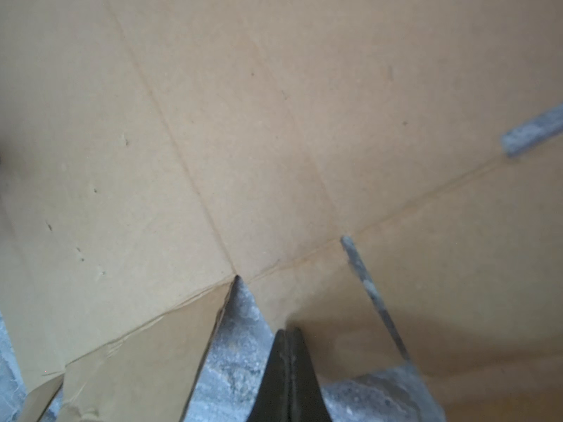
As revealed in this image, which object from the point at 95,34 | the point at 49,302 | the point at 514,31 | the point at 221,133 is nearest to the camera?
the point at 514,31

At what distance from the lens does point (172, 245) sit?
0.117m

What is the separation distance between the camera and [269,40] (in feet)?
0.285

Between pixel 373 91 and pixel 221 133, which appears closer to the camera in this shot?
pixel 373 91

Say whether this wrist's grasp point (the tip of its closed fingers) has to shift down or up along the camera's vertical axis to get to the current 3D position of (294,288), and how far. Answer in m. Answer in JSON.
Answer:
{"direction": "up", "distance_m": 0.020}

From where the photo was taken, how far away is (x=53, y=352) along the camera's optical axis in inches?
6.89

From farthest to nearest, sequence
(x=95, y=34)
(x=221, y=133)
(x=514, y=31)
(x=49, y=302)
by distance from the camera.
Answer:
(x=49, y=302) → (x=95, y=34) → (x=221, y=133) → (x=514, y=31)

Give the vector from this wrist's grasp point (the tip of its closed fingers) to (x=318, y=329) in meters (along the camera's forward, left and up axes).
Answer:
(-0.002, -0.013, 0.005)

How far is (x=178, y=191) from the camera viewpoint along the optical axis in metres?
0.112

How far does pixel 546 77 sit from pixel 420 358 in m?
0.086

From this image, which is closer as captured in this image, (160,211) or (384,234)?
(384,234)

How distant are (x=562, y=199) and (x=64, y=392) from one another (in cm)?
26.5

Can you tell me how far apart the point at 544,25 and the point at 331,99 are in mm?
57

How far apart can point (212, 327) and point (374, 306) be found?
66 millimetres

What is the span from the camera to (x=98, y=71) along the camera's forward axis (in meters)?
0.124

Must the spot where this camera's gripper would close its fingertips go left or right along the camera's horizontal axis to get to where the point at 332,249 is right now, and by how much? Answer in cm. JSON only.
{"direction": "right", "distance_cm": 1.7}

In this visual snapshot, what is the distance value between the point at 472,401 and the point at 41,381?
27.5 cm

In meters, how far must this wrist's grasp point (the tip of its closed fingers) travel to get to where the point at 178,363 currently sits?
0.048

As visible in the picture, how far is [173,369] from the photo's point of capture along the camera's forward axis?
104 millimetres

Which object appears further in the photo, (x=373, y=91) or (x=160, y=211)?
(x=160, y=211)

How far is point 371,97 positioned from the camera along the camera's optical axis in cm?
7.6

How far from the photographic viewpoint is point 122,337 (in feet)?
0.468

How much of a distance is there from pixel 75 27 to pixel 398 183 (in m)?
0.179

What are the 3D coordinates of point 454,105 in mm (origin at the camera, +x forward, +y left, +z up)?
(68, -52, 29)

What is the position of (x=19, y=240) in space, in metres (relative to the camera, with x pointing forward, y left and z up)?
(0.175, 0.188, -0.020)

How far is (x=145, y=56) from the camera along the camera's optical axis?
0.111 meters

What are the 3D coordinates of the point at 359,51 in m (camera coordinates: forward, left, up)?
(0.076, -0.025, 0.049)
